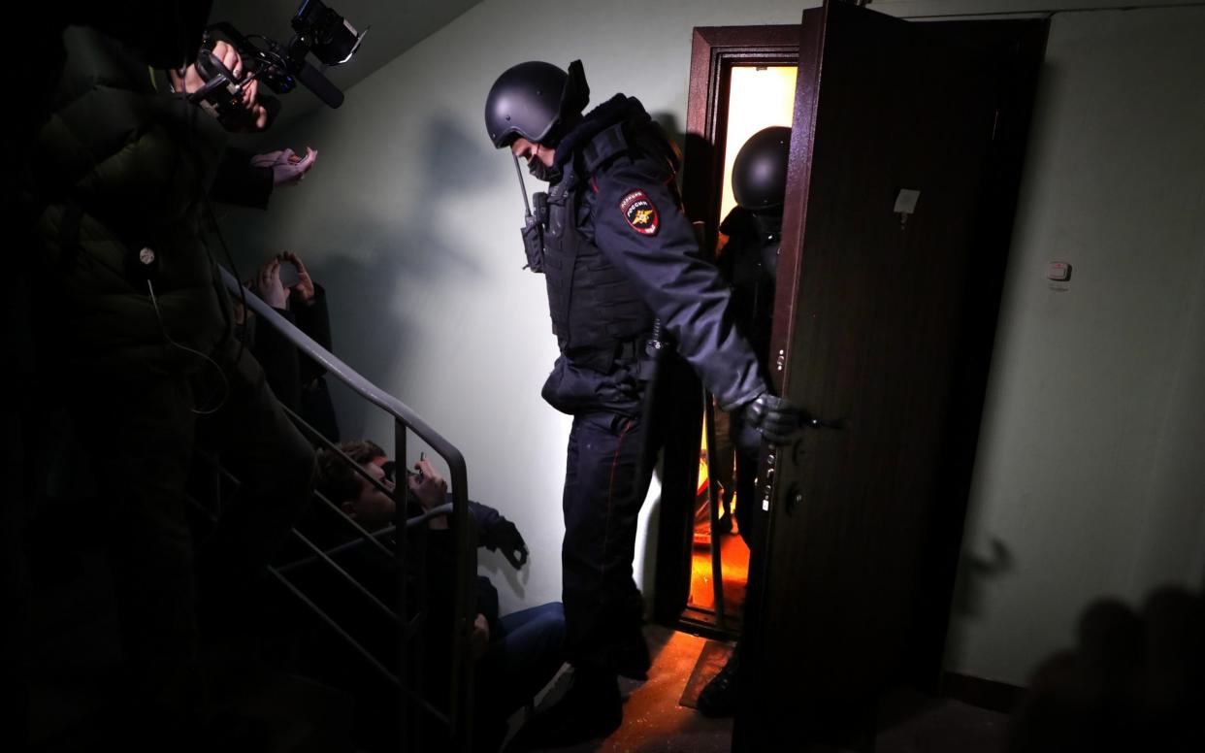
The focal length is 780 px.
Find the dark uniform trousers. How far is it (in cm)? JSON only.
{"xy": [605, 542], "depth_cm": 203.8}
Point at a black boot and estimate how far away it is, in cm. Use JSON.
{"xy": [575, 713], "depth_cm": 205.1}
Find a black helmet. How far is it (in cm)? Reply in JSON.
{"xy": [534, 101], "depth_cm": 198.4}
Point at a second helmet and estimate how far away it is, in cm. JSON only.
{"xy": [762, 169], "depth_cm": 226.6}
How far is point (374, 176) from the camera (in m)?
2.543
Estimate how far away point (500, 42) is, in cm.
233.9
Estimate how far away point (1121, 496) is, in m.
2.011
